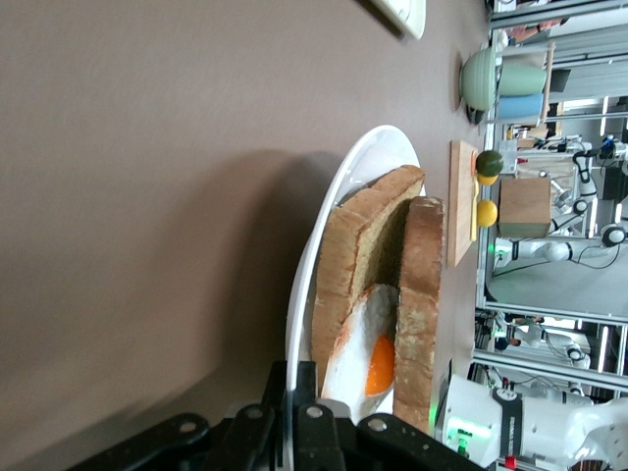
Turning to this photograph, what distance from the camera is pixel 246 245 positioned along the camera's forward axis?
176 millimetres

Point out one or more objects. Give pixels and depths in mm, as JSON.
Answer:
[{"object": "fried egg", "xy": [378, 357], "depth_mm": 198}, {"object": "white plate", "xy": [378, 153], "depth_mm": 209}]

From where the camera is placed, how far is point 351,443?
11.0 centimetres

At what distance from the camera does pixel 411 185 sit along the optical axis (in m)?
0.210

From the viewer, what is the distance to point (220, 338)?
0.162 meters

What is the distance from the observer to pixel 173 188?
0.447 feet

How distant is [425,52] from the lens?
1.549 feet

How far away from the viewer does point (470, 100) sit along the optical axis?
0.743m

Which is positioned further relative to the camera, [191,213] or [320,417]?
[191,213]

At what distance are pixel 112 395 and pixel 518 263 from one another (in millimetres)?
2654

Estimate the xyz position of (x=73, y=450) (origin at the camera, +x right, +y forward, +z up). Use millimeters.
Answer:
(-71, 109, -61)

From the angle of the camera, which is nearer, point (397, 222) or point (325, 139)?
point (397, 222)

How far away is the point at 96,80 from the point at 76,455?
10.9 centimetres

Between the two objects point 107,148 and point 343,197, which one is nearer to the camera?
point 107,148

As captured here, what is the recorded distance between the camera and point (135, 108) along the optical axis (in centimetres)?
12.1

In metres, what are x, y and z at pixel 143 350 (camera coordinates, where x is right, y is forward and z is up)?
(-0.059, 0.128, -0.038)

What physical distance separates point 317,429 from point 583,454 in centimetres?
81.2

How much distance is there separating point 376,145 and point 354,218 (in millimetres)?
60
